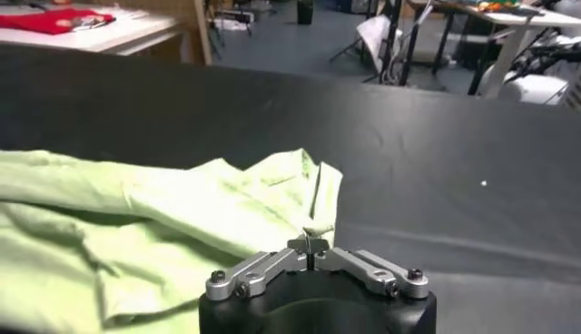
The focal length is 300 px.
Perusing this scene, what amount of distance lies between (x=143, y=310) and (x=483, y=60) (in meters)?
2.371

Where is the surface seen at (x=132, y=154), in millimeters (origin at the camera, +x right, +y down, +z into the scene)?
(-206, -22, 383)

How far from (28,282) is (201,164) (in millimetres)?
192

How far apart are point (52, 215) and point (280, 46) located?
383.7cm

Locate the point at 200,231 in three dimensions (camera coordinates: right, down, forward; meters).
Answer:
(-0.078, 0.051, 0.253)

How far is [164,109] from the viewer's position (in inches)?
19.11

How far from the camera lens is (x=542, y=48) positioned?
117.8cm

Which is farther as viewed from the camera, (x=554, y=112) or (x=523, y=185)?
(x=554, y=112)

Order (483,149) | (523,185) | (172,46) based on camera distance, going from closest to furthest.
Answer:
(523,185) < (483,149) < (172,46)

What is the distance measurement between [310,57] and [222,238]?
342.3cm

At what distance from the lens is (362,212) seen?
0.309 m

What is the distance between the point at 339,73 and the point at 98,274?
305.0cm

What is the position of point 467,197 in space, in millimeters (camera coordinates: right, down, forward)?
(196, 28, 331)

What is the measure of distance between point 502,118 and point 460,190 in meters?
0.237

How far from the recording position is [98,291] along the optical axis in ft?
0.726

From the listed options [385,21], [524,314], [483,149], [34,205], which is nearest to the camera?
[524,314]

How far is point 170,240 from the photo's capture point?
0.846 ft

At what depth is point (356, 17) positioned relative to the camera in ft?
17.263

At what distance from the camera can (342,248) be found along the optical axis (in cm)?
27.2

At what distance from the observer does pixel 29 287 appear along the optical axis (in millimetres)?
217

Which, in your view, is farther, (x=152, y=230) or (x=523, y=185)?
(x=523, y=185)

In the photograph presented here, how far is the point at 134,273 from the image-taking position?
23.0 cm
